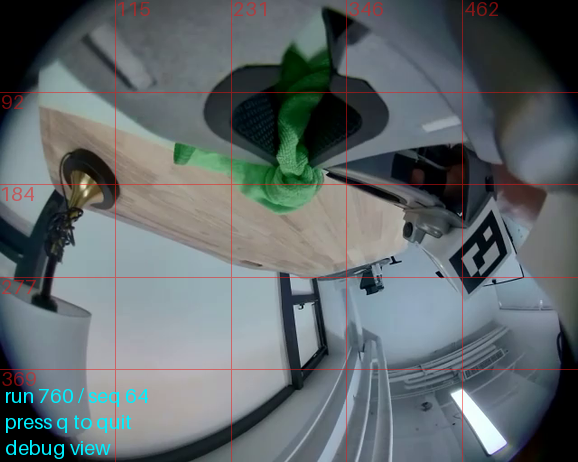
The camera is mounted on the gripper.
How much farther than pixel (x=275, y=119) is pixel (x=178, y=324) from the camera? 38.6 centimetres.
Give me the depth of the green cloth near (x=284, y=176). 9.9 centimetres.
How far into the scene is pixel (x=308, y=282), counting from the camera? 197.3 centimetres.
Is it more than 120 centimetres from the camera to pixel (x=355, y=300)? Yes.
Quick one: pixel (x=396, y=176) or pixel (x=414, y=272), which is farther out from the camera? Pixel (x=414, y=272).
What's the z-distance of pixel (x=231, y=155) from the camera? 7.9 centimetres.
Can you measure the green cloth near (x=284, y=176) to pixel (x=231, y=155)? 4.0 centimetres.
